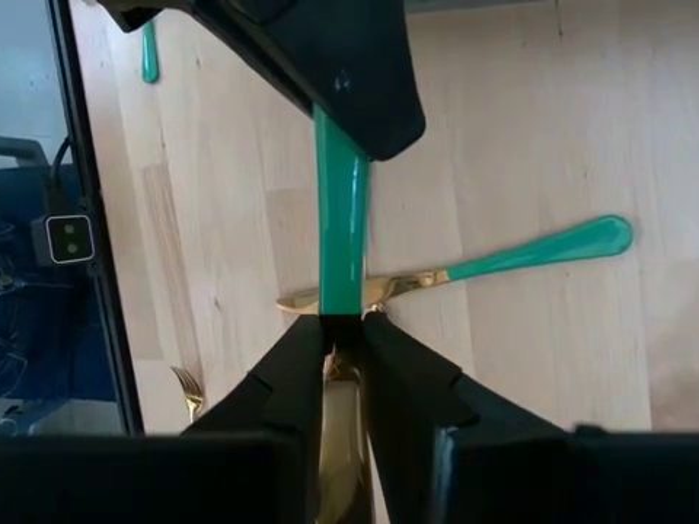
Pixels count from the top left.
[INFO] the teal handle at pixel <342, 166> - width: 1 centimetre.
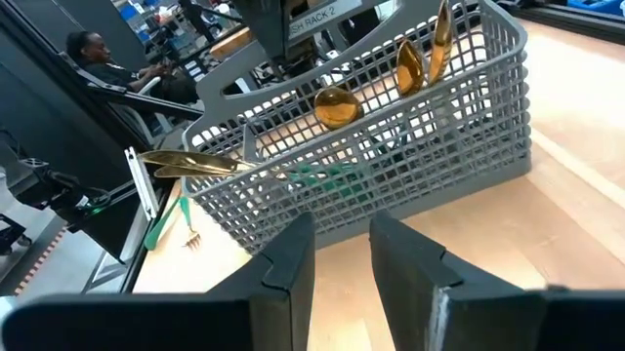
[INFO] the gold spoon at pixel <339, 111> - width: 3 centimetres.
